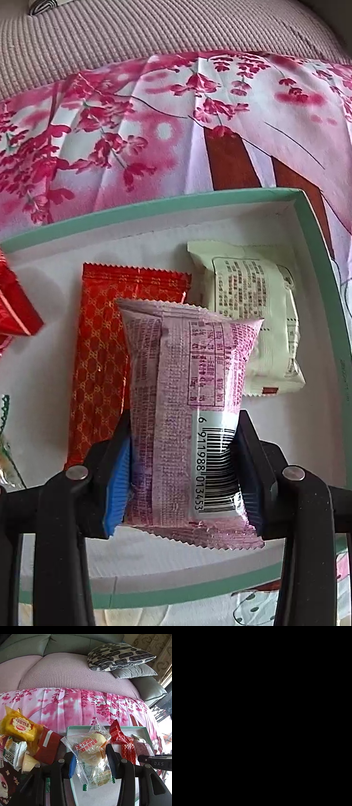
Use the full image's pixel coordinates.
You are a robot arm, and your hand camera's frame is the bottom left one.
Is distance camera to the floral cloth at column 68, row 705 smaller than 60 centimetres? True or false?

True

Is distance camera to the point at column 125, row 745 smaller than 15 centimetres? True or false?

False

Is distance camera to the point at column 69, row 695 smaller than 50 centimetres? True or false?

True

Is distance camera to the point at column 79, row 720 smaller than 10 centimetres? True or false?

False

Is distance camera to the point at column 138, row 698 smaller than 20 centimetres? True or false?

False

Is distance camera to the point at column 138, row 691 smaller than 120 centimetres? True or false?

True

